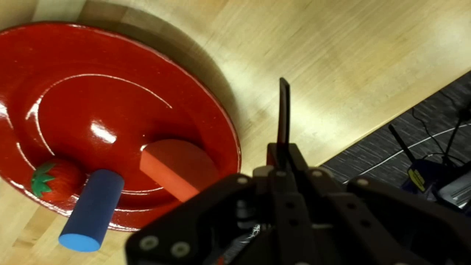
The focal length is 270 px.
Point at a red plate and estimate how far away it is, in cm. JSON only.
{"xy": [106, 99], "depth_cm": 24.9}
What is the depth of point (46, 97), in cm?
24.6
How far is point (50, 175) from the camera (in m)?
0.270
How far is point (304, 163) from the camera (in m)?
0.141
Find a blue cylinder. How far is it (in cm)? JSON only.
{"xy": [95, 206], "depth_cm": 27.5}
